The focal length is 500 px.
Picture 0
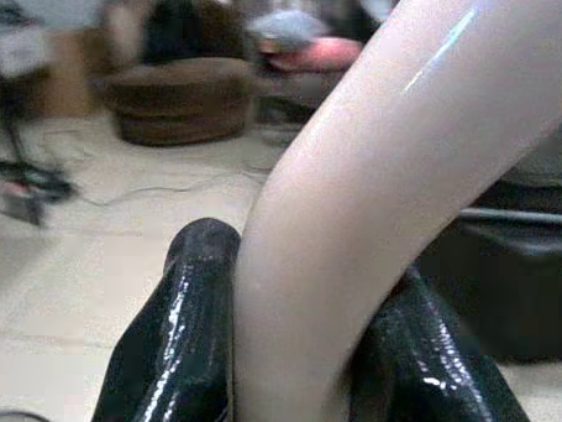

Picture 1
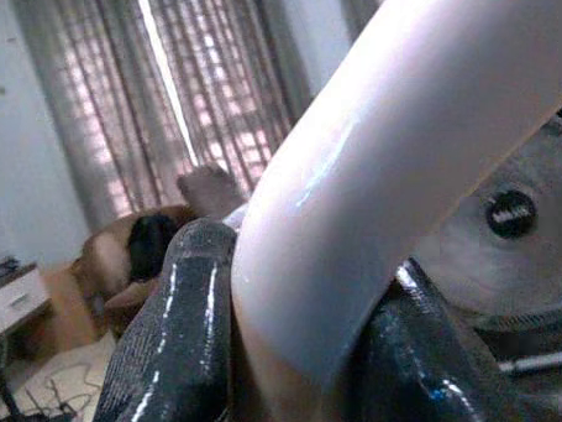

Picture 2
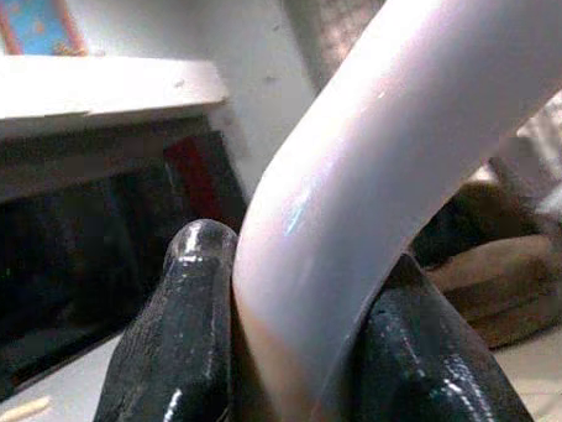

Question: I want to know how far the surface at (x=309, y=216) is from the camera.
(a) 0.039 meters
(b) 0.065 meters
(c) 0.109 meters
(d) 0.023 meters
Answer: b

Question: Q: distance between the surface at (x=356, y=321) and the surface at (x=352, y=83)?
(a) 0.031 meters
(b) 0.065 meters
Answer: a

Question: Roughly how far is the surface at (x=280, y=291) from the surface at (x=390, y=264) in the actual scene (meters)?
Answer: 0.015 meters.

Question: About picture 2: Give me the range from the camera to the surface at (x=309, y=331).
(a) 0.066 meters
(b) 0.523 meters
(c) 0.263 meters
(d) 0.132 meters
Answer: a

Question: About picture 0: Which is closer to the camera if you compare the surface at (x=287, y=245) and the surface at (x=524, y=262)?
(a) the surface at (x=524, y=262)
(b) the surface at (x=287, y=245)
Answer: b

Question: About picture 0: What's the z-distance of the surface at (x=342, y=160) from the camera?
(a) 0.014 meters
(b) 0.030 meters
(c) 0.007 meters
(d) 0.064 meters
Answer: d

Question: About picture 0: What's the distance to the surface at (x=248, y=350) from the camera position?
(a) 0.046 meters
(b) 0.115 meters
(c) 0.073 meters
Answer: c

